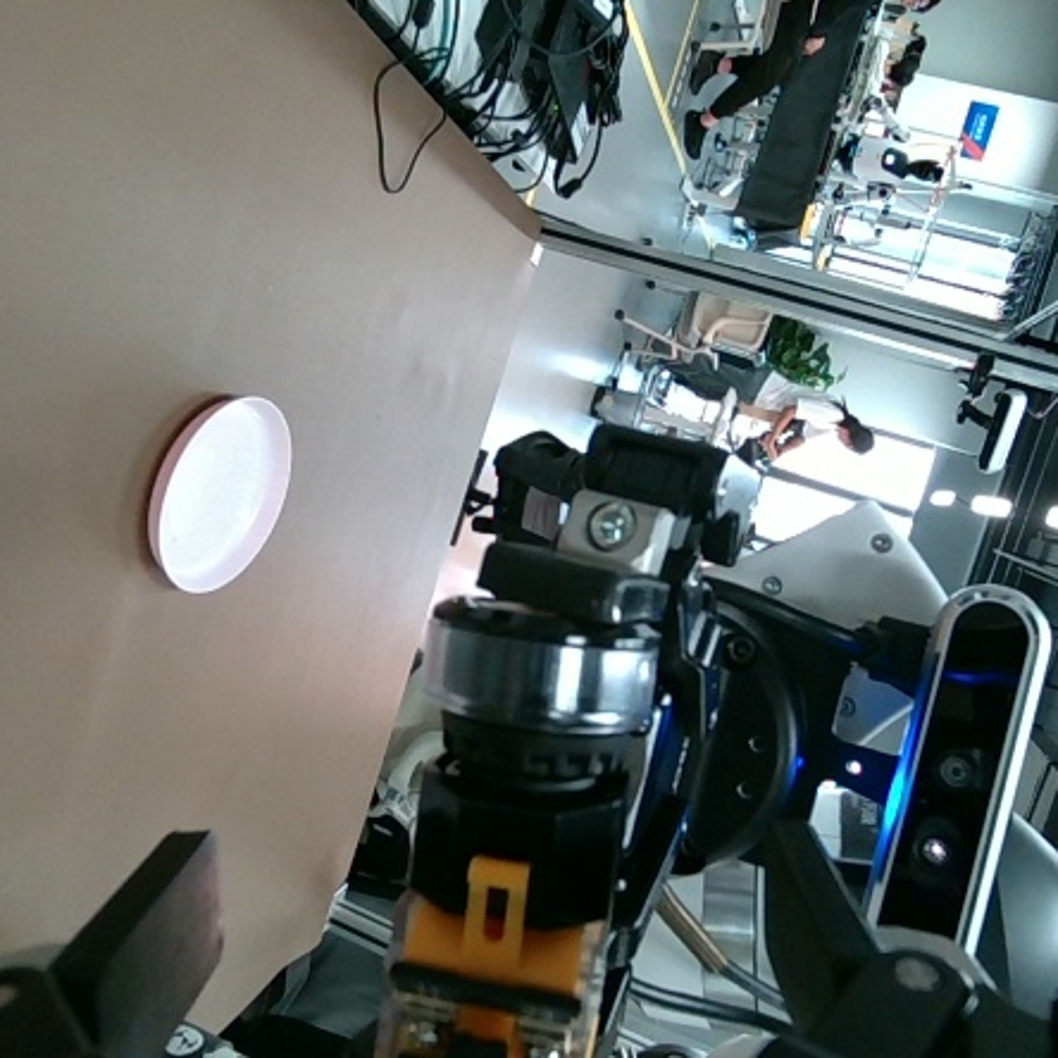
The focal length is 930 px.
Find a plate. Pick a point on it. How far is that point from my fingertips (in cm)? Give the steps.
Where the fingertips would meet: pixel (497, 845), depth ≈ 16.4 cm
Plate: pixel (222, 480), depth ≈ 83.6 cm
Forward = object depth − fingertip depth = 83.6 − 16.4 = 67.2 cm
Right of the fingertips ≈ -29.1 cm
Down from the fingertips ≈ -7.7 cm
Straight-line distance = √(forward² + right² + down²) = √(67.2² + (-29.1)² + (-7.7)²) = 73.6 cm
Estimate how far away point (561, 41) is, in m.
1.150
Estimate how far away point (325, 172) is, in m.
0.854
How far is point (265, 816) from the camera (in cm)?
118.0
